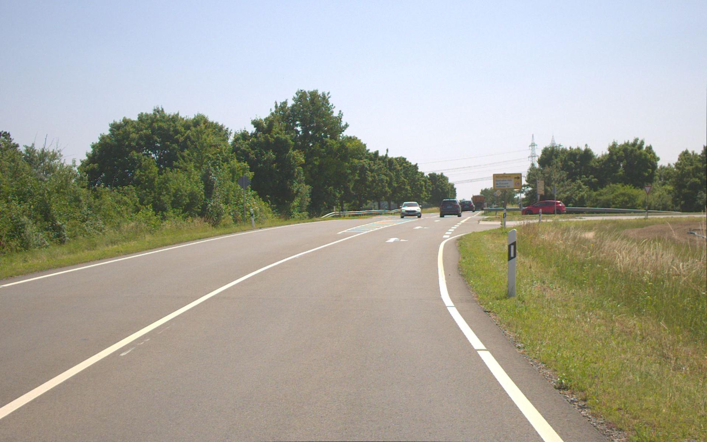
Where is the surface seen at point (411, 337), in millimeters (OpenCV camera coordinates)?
(667, 1332, 13981)

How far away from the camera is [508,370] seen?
1139 centimetres

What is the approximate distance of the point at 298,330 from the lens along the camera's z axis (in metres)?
14.7

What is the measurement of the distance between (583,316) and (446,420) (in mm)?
7876

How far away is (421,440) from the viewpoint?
796 cm

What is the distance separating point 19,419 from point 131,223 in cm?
4370

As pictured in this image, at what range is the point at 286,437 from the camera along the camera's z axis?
810 cm

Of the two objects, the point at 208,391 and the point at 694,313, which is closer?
the point at 208,391

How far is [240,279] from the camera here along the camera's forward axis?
2397cm

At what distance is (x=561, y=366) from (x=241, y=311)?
625 cm

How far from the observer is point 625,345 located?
13508 mm

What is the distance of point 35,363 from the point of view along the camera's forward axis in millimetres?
11536

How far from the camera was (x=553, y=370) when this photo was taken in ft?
37.7

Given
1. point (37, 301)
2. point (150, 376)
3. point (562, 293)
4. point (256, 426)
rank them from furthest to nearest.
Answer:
point (562, 293)
point (37, 301)
point (150, 376)
point (256, 426)

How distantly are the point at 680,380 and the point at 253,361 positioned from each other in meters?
3.88

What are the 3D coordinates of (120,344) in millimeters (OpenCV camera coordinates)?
(-2402, 1324, 13175)

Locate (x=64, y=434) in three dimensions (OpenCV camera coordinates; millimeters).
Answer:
(-1878, 1418, 8265)

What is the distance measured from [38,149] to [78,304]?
49.9 m

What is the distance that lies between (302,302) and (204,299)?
160 centimetres

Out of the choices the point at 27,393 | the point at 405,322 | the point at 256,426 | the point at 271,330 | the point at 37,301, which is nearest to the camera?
the point at 256,426

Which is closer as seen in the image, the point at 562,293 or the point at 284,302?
the point at 284,302

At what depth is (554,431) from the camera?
27.6 ft

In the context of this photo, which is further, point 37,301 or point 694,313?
point 37,301
